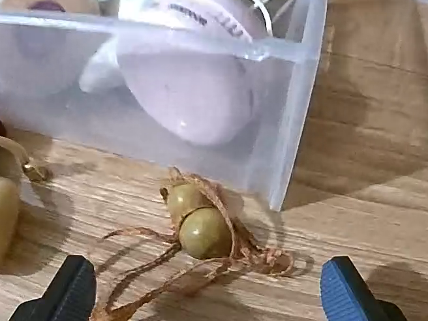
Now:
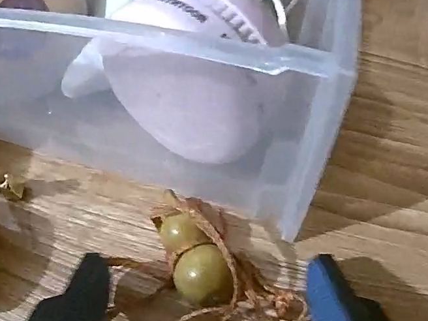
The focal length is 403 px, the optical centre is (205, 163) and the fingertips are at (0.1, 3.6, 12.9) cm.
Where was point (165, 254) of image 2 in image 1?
[172, 220]
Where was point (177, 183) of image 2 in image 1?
[181, 162]
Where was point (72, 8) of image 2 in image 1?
[89, 12]
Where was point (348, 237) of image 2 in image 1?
[328, 207]
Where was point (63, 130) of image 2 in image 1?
[80, 121]
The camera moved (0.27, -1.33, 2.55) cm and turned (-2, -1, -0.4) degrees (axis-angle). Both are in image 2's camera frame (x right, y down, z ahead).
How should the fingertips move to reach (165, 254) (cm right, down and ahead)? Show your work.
Match in image 1: (172, 220)
Lens distortion: small
Without the rotation = (172, 220) rotated by (2, 1, 0.4) degrees = (179, 205)
Shift in y = 205 - 254 = -49 px
Pixels from centre = 205 - 163 = 42 px
Depth = (focal length · move down - pixels from centre · move ahead) / shift = (403 · (-1.33) - 42 · 2.55) / (-49) = (-535.99 - 107.1) / (-49) = -643.09 / (-49) = 13.1 cm
Right of the camera = (x - centre x) · depth / focal length = (165 - 205) · 13.1 / 403 = -1.3 cm
Down from the camera = (y - centre y) · depth / focal length = (254 - 163) · 13.1 / 403 = 3.0 cm
From the fingertips = (right, down, depth) - fingertips = (-1.3, 3.0, 13.1) - (0.1, 3.6, 12.9) = (-1.4, -0.6, 0.2) cm
If I closed now, would that point be between the fingertips? yes
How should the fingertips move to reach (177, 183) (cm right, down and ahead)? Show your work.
Match in image 1: (181, 162)
Lens distortion: small
Without the rotation = (181, 162) rotated by (2, 1, 0.4) degrees = (188, 148)
Shift in y = 148 - 183 = -35 px
Pixels from centre = 148 - 163 = -15 px
Depth = (focal length · move down - pixels from centre · move ahead) / shift = (403 · (-1.33) - (-15) · 2.55) / (-35) = (-535.99 - (-38.25)) / (-35) = -497.74 / (-35) = 14.2 cm
Right of the camera = (x - centre x) · depth / focal length = (177 - 205) · 14.2 / 403 = -1.0 cm
Down from the camera = (y - centre y) · depth / focal length = (183 - 163) · 14.2 / 403 = 0.7 cm
From the fingertips = (right, down, depth) - fingertips = (-1.0, 0.7, 14.2) - (0.1, 3.6, 12.9) = (-1.1, -2.9, 1.3) cm
If I closed now, would that point be between the fingertips? no
